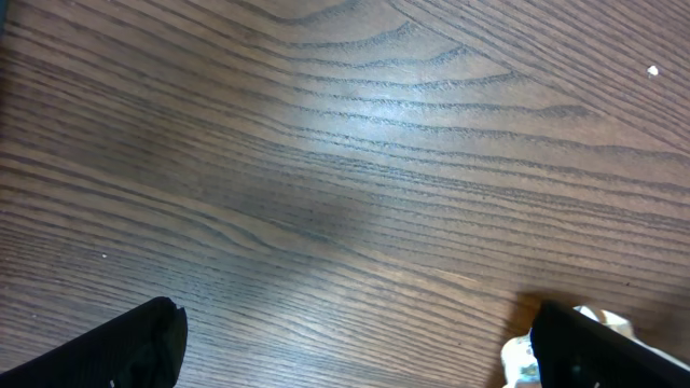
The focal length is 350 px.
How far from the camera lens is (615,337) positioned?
7.0cm

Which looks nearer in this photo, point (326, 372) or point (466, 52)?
point (466, 52)

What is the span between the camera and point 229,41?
0.539ft

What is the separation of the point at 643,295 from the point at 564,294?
0.06 meters

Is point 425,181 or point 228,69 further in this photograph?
point 425,181

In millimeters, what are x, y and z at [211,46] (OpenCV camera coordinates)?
(-63, -69, 164)

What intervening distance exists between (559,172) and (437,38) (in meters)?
0.11

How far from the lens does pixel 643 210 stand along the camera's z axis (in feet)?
0.74

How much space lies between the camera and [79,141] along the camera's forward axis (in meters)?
0.16

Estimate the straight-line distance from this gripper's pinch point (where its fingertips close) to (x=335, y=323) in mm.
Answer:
120

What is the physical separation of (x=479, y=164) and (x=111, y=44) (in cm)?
19.3

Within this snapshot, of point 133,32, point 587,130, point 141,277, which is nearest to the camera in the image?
point 133,32

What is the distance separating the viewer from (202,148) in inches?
6.81

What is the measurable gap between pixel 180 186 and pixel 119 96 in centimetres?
5.0

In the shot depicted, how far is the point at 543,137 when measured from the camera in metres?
0.20

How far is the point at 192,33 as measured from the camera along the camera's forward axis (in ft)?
0.53

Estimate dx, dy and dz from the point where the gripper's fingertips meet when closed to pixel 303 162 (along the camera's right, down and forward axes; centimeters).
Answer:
(-2.2, -5.1, 8.8)

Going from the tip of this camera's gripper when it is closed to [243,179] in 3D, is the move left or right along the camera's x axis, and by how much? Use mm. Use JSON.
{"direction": "left", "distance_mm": 52}

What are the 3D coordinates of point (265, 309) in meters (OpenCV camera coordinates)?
(-0.046, 0.065, 0.198)

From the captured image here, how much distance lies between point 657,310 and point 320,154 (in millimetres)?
264

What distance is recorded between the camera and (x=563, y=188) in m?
0.21

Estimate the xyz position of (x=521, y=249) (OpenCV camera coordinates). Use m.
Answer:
(0.108, 0.034, 0.217)

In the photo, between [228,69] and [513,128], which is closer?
[228,69]

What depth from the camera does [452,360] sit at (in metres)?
0.23

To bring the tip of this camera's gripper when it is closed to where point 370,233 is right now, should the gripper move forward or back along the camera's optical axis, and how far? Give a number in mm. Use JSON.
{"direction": "forward", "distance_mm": 103}

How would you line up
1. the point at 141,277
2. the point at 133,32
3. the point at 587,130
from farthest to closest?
the point at 587,130, the point at 141,277, the point at 133,32

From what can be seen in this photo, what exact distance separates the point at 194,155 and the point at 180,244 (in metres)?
0.05
